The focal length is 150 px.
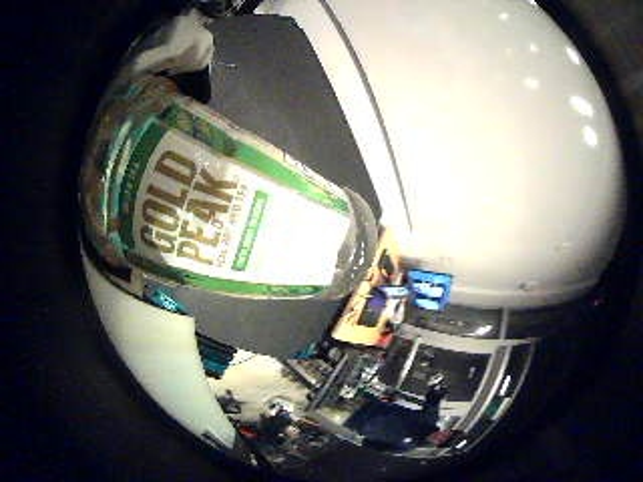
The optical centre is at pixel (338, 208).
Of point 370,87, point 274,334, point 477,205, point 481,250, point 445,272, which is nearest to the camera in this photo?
point 274,334

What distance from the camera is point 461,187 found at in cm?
65.0

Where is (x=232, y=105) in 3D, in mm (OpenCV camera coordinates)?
(-290, -252, 283)

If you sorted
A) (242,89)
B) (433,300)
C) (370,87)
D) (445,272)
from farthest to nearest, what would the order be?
1. (433,300)
2. (445,272)
3. (370,87)
4. (242,89)

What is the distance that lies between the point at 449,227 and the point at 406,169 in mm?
479

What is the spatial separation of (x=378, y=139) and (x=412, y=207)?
1.441 feet

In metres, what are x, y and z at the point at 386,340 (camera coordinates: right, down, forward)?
(0.380, 1.286, 1.121)

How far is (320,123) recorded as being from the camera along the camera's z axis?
0.542 m

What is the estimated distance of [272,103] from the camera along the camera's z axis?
37.7cm

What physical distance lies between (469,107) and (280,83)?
26.93 inches

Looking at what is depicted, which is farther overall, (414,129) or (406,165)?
(406,165)

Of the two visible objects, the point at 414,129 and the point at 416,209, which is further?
the point at 416,209

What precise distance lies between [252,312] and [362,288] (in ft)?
1.903

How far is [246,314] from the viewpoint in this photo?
30.3cm

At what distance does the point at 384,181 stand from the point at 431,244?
59.6 centimetres

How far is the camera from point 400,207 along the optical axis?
89.8 cm

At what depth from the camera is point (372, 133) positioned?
670mm

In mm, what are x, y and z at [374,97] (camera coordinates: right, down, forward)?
(118, -454, 559)

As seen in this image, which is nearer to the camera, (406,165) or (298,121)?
(298,121)

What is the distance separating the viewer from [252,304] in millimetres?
322

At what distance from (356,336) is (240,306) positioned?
747mm

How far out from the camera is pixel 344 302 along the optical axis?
1018mm

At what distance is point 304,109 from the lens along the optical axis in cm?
47.7
